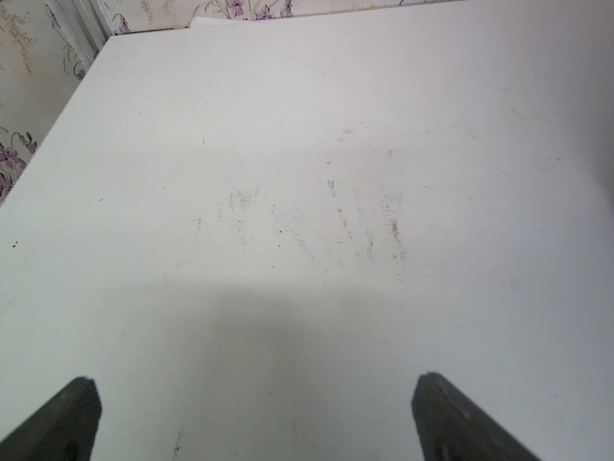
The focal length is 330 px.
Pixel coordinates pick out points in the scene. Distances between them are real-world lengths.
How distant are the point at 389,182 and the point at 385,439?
137 millimetres

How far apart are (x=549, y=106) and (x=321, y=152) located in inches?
6.47

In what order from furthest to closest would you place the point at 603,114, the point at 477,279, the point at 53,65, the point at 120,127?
the point at 53,65 > the point at 120,127 > the point at 603,114 > the point at 477,279

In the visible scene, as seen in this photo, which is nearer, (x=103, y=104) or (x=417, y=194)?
(x=417, y=194)

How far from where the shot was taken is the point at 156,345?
0.178 metres

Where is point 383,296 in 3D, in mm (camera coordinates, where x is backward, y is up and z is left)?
(-189, -33, -40)

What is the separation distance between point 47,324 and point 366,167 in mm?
228

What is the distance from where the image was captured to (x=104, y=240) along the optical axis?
215 millimetres

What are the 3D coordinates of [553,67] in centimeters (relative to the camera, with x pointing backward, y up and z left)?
(-28.1, 12.1, -19.1)

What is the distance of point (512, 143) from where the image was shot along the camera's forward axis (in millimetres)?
242

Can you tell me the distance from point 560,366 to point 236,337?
15.1cm

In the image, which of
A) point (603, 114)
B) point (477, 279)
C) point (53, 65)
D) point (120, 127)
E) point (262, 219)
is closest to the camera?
point (477, 279)

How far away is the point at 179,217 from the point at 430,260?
0.162m

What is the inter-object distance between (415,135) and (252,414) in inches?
7.92

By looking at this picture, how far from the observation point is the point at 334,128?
0.259 meters

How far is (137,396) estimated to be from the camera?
0.165 metres

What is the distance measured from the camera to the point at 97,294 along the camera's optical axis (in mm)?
195

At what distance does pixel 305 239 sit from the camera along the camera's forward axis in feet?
0.687

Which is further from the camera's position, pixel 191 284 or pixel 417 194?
pixel 417 194

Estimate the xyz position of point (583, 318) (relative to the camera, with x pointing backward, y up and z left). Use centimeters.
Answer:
(-18.2, -3.8, -13.0)

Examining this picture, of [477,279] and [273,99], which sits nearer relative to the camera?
[477,279]

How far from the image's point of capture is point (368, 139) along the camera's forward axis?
0.823 feet

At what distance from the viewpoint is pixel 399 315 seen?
18.4 centimetres
